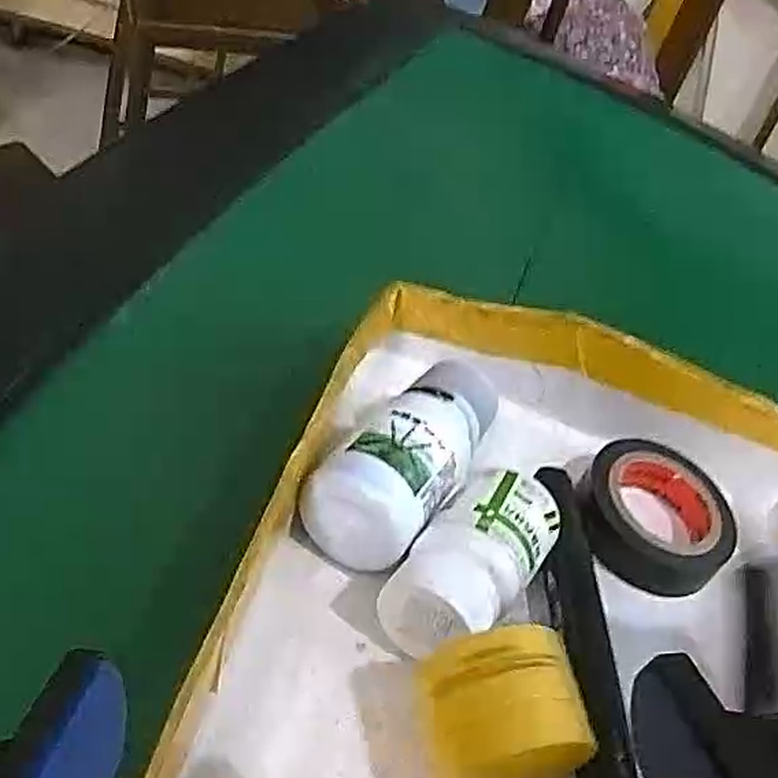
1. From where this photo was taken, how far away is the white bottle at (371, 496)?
22.9 cm
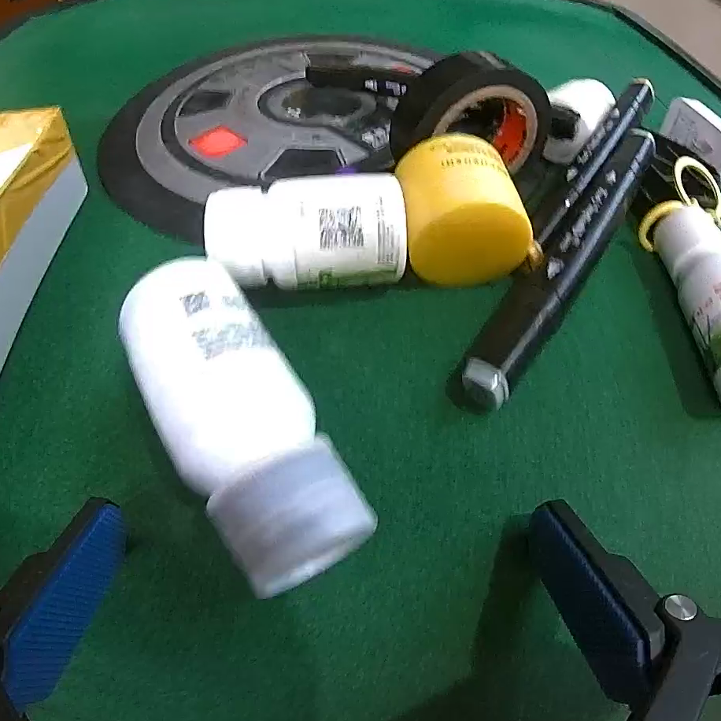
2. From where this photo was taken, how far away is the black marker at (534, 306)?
12.0 cm
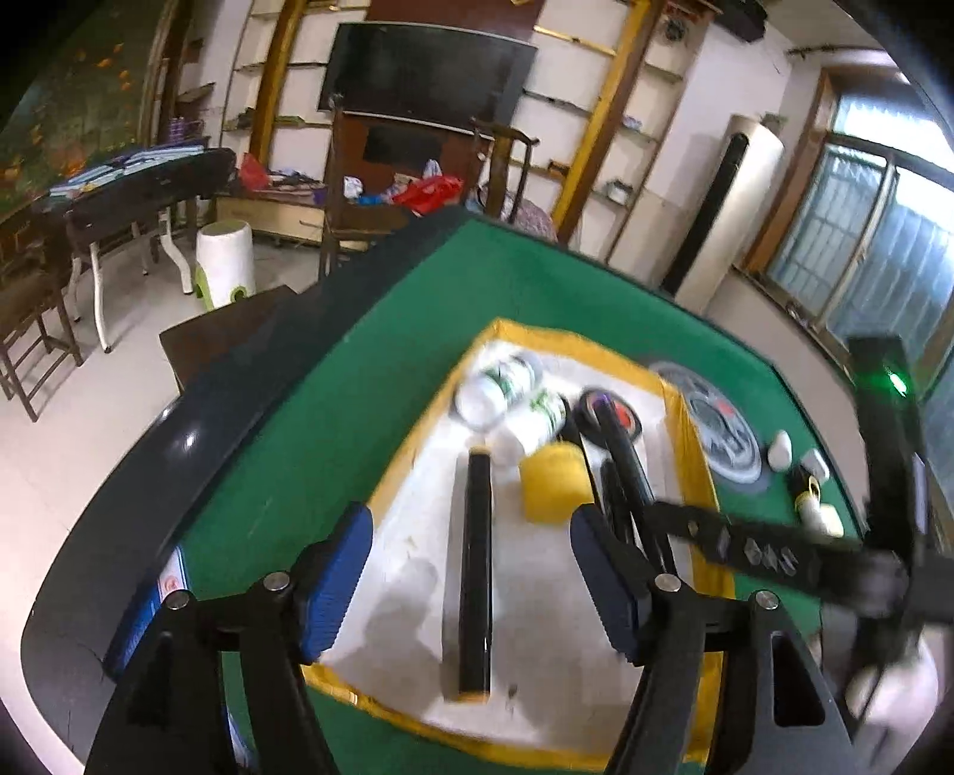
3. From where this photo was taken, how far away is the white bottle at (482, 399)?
23.1 cm
